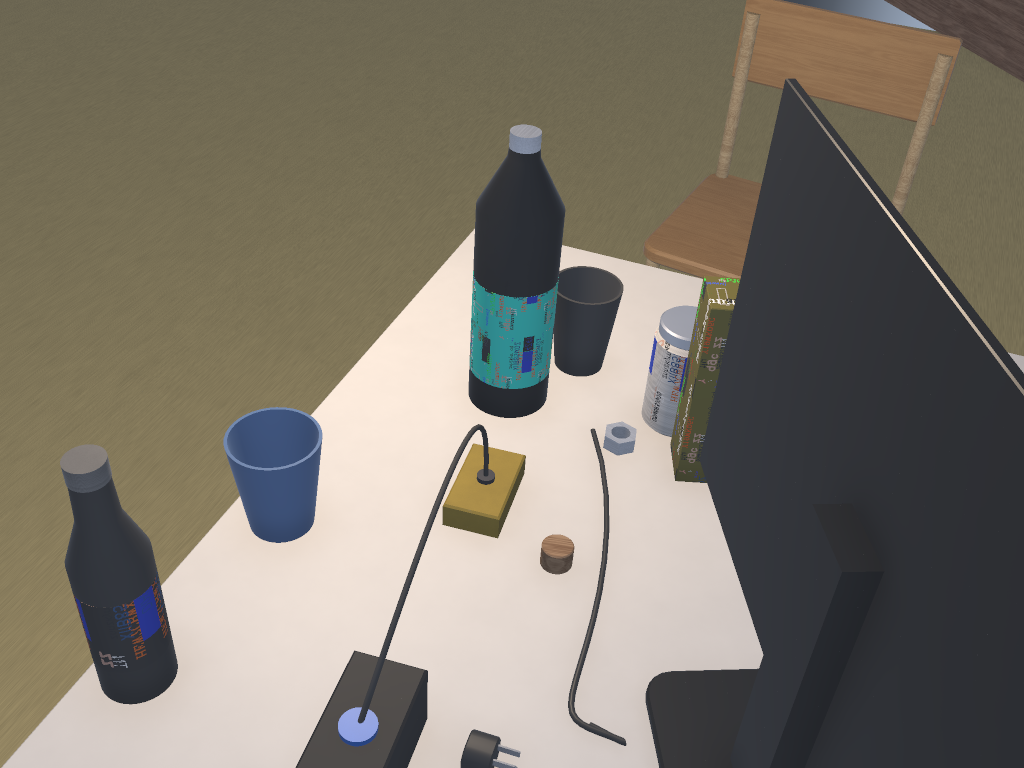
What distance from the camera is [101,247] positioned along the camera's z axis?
2788 mm

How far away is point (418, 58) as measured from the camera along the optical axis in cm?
403.5

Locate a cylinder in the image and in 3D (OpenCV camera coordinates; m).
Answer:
[557, 554], at (0.041, 0.154, 0.933)

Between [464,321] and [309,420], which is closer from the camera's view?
[309,420]

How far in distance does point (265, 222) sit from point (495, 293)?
207.1 cm

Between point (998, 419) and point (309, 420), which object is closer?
point (998, 419)

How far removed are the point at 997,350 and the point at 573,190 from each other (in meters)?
2.797

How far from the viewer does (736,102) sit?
7.188ft

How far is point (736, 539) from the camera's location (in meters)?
0.863

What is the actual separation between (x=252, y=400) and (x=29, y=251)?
91.8 centimetres

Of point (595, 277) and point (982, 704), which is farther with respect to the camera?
point (595, 277)

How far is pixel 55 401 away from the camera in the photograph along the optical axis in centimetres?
226.9

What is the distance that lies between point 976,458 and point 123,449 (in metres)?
1.961

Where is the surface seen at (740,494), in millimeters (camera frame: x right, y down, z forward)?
(188, 91, 852)

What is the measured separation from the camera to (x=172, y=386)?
2334 mm

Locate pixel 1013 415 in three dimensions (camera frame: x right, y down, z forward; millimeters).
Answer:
(226, 14, 465)

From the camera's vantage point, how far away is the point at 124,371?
236.7 cm

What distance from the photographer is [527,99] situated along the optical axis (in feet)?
12.375

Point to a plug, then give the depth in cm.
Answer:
(485, 751), 76.8 cm
